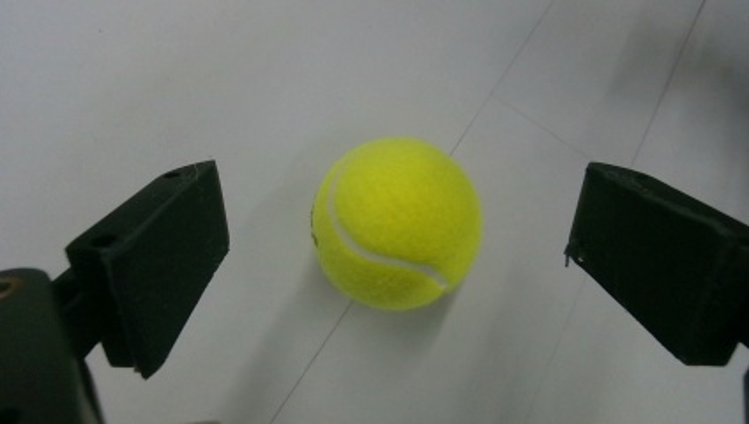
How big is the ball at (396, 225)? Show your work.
Actual size ≈ 6.1 cm
Edge pixels: (396, 138), (396, 310)
Apparent size = 310 - 138 = 172 px
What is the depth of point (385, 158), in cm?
13.1
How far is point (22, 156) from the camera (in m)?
0.169
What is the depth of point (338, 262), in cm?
13.1
